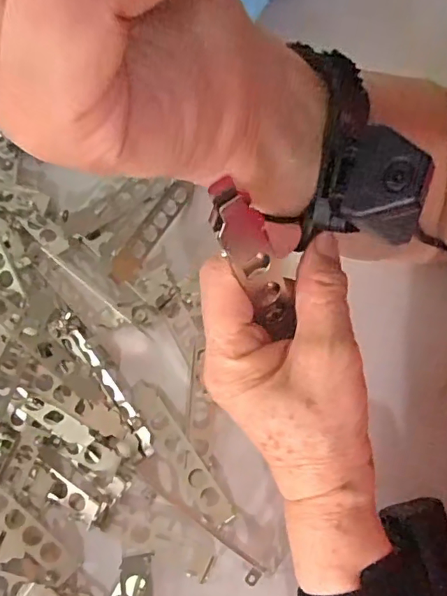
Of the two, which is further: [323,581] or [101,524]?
[101,524]

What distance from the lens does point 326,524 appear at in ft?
0.69

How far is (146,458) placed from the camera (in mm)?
322

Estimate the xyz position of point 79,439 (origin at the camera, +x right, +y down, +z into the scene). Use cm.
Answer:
(-9.7, 9.8, 31.0)

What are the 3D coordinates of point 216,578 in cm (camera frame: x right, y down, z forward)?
(-0.5, 18.2, 27.6)

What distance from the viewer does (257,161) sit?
7.81 inches

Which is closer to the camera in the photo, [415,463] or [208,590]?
[208,590]

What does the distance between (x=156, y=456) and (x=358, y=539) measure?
0.16 m

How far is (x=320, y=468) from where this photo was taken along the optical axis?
0.21 meters

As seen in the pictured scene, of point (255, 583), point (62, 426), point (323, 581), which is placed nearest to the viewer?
point (323, 581)

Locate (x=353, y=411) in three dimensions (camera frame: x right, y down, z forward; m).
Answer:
(0.060, 0.055, 0.217)

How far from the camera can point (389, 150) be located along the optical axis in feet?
0.69

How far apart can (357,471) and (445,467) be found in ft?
0.44

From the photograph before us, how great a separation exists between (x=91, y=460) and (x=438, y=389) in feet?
0.83

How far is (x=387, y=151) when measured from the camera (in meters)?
0.21

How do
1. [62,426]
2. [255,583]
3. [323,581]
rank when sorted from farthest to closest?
[62,426]
[255,583]
[323,581]

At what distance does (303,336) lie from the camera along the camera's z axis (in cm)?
22.6

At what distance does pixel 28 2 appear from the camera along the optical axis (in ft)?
0.36

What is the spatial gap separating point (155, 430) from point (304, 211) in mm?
179

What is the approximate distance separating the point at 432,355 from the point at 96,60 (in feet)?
1.04

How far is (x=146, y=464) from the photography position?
1.048 feet

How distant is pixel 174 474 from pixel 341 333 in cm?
16.4
